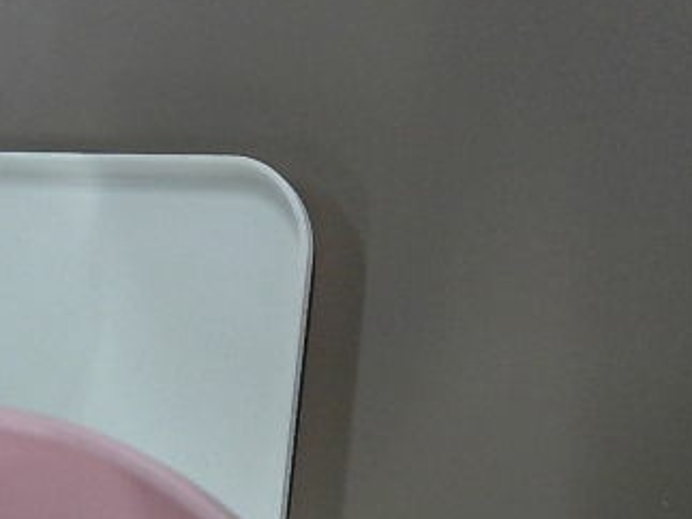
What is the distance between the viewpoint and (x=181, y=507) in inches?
7.57

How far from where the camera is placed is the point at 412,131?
341 mm

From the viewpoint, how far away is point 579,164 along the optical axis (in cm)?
31.7

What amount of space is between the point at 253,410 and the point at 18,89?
0.584 feet

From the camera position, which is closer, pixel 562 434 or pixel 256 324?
pixel 562 434

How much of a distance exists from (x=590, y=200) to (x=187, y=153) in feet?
0.50

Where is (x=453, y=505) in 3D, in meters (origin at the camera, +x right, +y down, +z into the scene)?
(0.035, 0.080, 0.321)

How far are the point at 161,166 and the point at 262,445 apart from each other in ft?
0.37

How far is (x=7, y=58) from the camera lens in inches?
16.64

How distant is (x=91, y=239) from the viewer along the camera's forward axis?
39.2 centimetres

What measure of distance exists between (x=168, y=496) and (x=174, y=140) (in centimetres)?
21.4

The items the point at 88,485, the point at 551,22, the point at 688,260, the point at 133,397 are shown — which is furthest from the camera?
the point at 133,397

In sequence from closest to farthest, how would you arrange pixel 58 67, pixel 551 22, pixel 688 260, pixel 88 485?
pixel 88 485
pixel 688 260
pixel 551 22
pixel 58 67

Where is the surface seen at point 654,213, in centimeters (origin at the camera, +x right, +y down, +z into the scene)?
(9.3, -1.4, 30.6)

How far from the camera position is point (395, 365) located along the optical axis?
0.34 metres

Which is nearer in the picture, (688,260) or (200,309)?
(688,260)

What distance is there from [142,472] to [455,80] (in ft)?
0.64

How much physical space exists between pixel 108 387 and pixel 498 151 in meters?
0.17

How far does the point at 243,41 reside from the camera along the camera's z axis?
1.224ft

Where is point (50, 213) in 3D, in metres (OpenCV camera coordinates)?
(-0.121, -0.019, 0.402)

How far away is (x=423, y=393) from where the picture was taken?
0.33 m

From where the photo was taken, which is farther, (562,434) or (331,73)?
(331,73)

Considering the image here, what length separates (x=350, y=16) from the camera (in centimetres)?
35.6
